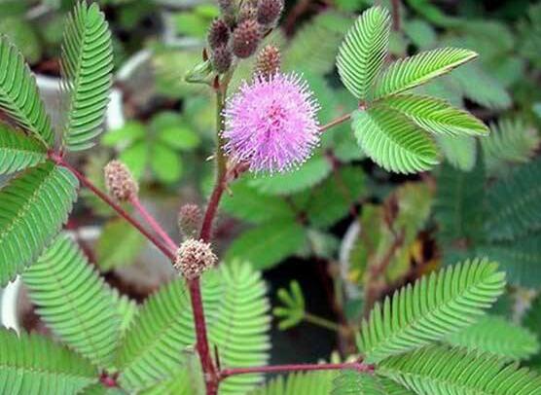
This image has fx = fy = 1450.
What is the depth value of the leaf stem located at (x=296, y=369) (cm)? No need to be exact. 31 cm
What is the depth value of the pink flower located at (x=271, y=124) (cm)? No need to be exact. 28 cm
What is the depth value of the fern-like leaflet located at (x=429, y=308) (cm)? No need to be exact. 31 cm
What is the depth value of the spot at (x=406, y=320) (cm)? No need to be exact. 31 cm
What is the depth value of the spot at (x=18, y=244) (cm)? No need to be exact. 27 cm
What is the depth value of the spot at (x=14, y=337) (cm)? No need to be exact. 30 cm
